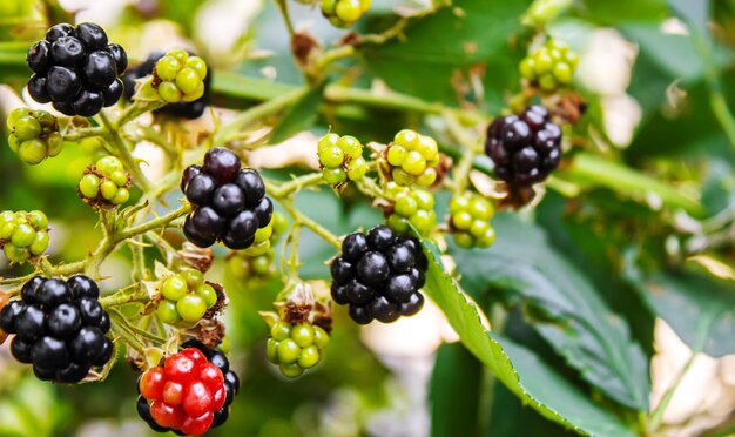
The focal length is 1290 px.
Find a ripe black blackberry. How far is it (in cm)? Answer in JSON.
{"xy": [224, 201], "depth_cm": 25.0}
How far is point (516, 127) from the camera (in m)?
0.311
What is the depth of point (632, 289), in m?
0.388
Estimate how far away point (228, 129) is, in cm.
31.2
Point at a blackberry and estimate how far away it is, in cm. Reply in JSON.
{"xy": [76, 69], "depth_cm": 25.9}
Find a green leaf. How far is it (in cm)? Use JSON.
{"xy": [561, 308], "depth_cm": 33.5}
